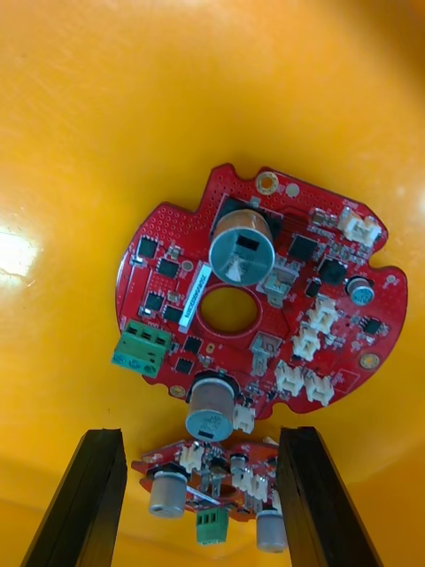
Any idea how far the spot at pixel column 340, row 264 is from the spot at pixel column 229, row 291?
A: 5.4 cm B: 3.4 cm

B

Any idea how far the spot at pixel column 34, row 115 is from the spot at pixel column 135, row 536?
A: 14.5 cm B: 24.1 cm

B

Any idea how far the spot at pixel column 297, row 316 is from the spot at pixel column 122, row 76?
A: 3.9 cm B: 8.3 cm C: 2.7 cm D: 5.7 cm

B

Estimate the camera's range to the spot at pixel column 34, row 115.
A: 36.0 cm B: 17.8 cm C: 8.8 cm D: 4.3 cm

C

